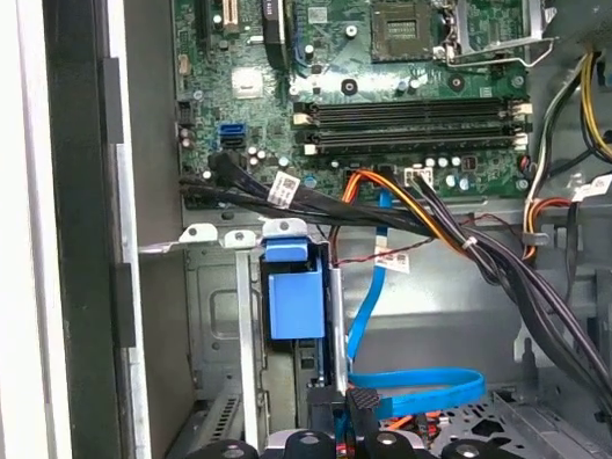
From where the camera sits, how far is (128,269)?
17.2 cm

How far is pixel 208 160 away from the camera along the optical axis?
0.292 m

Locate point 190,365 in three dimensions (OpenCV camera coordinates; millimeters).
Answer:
(-82, 97, 329)

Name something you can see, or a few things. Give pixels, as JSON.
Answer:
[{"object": "blue flat cable", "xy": [438, 398]}]

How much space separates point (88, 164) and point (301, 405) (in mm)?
125

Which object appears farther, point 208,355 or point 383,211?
point 208,355

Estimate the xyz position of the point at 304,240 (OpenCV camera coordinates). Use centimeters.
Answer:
(-0.1, 0.4, 18.3)

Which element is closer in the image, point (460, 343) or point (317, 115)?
point (317, 115)

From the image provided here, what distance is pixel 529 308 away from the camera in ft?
0.758

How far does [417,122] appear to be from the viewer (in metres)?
0.316

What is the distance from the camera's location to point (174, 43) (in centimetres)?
31.9

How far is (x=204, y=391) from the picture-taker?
33.5cm

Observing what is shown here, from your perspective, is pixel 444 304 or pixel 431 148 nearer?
pixel 431 148

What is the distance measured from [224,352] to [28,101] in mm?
222

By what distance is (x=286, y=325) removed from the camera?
183 mm

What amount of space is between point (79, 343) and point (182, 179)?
15.5 centimetres

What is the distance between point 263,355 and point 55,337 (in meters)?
0.078

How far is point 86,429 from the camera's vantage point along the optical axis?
16.7 cm
